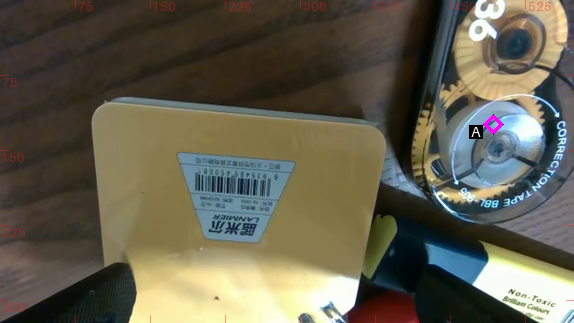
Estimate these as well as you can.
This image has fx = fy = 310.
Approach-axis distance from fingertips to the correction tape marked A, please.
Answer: approx. 0.014 m
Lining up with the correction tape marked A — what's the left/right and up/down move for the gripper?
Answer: right: 0.064 m / up: 0.046 m
